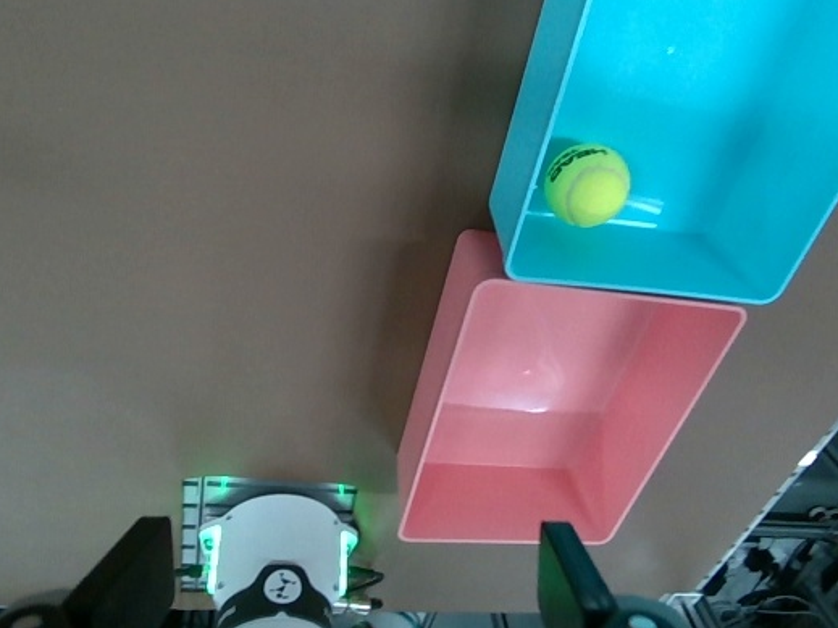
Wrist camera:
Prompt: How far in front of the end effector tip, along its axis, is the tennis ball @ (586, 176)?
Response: The tennis ball @ (586, 176) is 32.9 centimeters ahead.

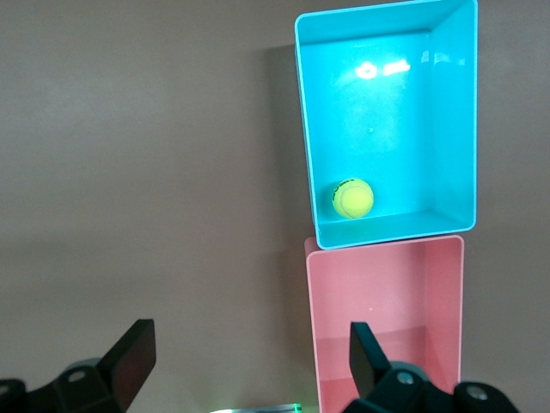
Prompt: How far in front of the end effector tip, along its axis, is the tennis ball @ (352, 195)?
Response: The tennis ball @ (352, 195) is 35.7 centimeters ahead.

